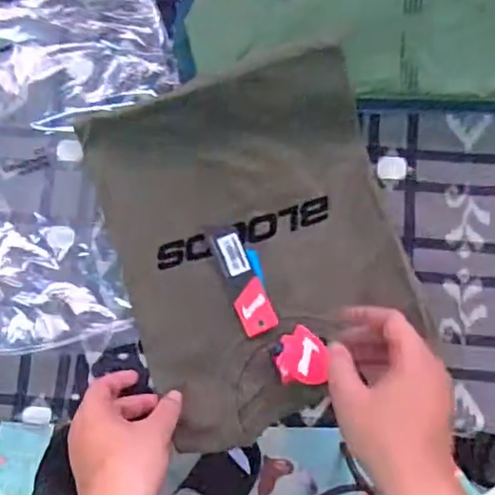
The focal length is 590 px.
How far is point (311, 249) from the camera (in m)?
0.569
